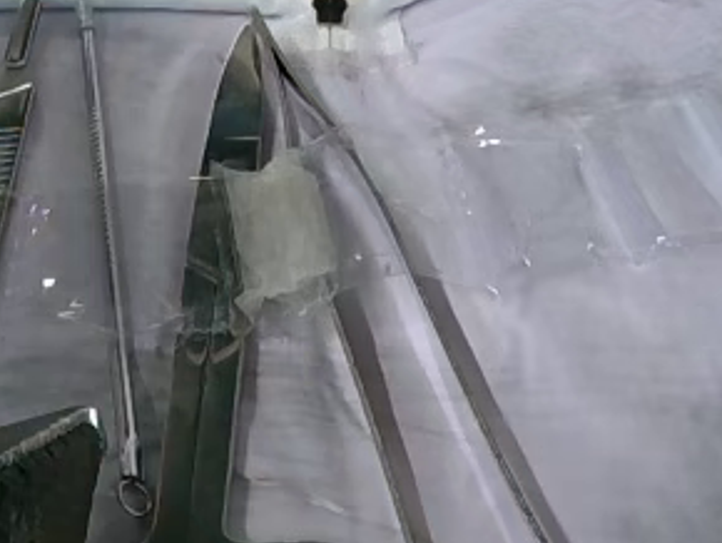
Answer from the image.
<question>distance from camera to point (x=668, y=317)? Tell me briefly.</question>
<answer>0.116 m or so.</answer>
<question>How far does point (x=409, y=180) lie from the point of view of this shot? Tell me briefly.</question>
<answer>0.135 m.</answer>
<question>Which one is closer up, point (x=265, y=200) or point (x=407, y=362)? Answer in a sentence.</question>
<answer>Point (x=407, y=362) is closer.</answer>
